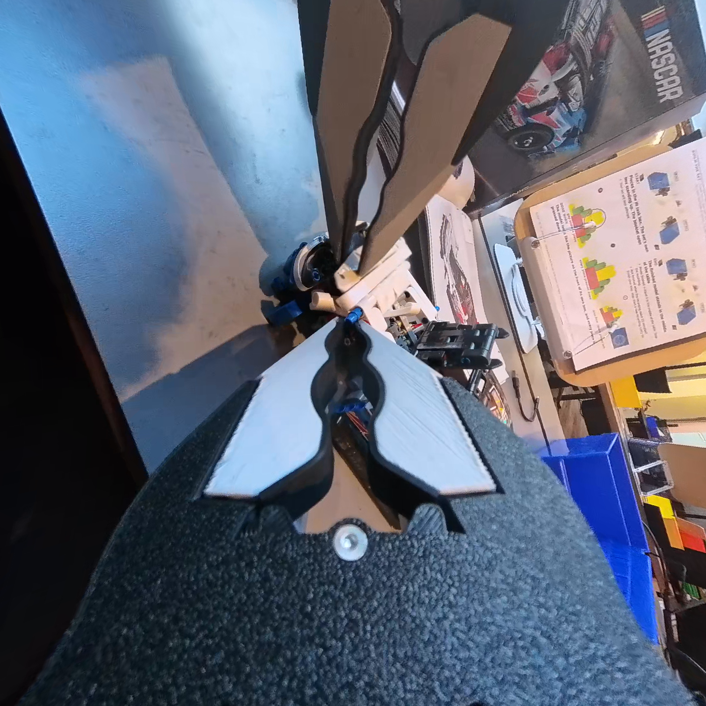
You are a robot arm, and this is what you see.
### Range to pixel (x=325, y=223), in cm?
Approximately 22.6 centimeters

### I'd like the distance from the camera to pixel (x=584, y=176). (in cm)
Approximately 45.6 centimeters

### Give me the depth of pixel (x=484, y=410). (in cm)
Approximately 8.5 centimeters

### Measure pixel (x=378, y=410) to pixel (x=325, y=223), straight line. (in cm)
Approximately 18.1 centimeters

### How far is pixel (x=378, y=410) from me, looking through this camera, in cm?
Approximately 9.1 centimeters

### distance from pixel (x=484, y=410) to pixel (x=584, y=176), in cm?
Approximately 56.8 centimeters

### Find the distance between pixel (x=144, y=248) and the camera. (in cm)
Approximately 13.2 centimeters

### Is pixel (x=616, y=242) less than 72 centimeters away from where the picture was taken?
Yes

